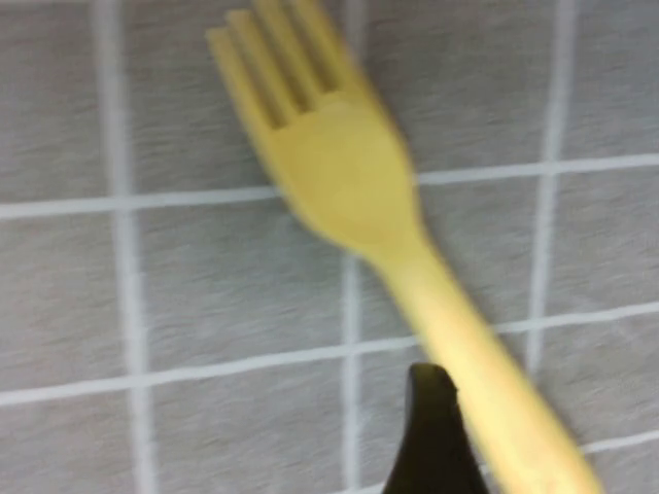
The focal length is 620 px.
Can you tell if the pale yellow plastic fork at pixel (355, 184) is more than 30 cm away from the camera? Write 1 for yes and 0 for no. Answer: 0
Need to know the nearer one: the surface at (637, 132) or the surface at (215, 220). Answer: surface at (215, 220)
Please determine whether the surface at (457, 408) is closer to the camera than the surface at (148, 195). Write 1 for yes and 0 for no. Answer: 1
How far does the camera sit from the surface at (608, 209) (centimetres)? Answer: 17.4
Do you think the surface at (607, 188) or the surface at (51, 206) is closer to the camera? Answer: surface at (51, 206)
